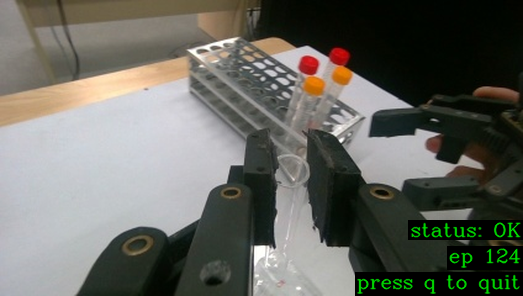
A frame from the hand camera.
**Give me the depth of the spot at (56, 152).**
12.2 in.

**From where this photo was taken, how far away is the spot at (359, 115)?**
13.1 in.

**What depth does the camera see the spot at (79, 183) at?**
11.3 in.

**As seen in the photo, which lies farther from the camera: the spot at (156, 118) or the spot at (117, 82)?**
The spot at (117, 82).

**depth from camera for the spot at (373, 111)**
19.0 in.

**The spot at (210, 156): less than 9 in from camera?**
Nope.

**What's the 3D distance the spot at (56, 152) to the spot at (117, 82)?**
7.4 in.

